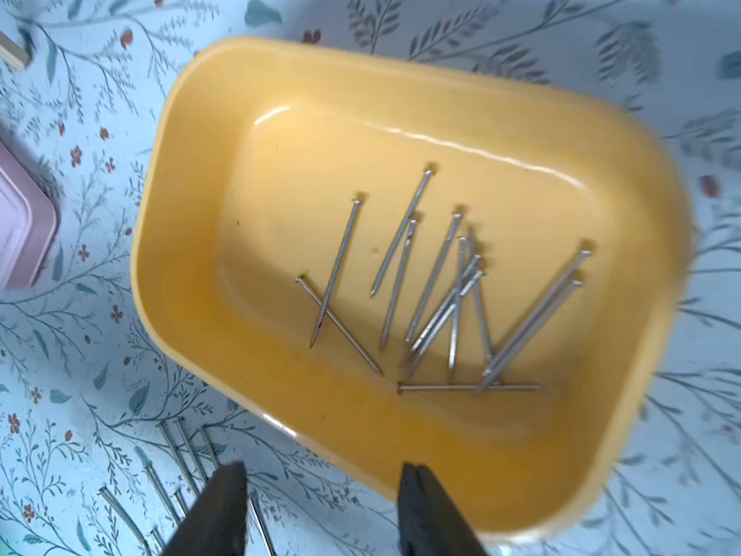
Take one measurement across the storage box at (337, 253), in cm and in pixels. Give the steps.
Actual span ≈ 24.2 cm
Endpoints: (144, 190), (660, 360)
Span in pixels = √((660 − 144)² + (360 − 190)²) = 543 px
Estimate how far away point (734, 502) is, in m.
0.183
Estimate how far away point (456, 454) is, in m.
0.215
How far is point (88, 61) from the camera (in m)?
0.374
